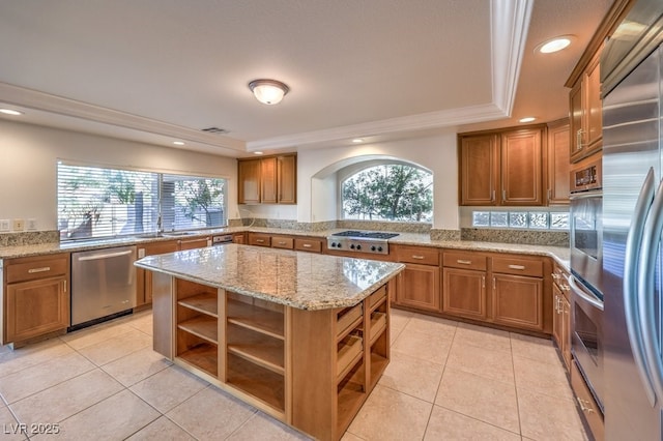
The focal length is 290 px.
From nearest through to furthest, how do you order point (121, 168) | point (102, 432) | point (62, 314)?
1. point (102, 432)
2. point (62, 314)
3. point (121, 168)

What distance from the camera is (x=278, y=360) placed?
1.85 metres

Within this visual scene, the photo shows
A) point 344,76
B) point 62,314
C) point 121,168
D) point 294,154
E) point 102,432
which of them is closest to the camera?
point 102,432

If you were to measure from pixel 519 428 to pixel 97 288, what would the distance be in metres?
4.01

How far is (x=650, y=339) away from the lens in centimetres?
75

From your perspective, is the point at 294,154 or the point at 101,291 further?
the point at 294,154

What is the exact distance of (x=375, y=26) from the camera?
1675 mm

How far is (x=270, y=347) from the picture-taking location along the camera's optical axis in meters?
2.01

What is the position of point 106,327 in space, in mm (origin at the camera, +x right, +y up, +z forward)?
(-2459, -1170, 3203)

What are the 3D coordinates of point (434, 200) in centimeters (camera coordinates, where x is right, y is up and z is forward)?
(131, 26, 374)

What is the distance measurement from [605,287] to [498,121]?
2.39 meters

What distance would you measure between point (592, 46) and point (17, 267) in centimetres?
469

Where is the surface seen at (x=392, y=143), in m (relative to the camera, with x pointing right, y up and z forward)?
(0.83, 1.05, 4.01)

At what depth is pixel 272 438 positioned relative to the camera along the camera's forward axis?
170 centimetres

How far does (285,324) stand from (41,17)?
2.15m

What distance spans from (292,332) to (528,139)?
126 inches

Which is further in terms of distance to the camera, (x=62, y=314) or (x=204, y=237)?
(x=204, y=237)

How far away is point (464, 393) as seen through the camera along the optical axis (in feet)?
6.88

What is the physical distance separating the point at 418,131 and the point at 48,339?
14.7ft

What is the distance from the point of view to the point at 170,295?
2.34 meters

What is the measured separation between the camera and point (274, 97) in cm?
243

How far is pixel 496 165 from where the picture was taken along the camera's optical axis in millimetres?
3377

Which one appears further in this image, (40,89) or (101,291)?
(101,291)
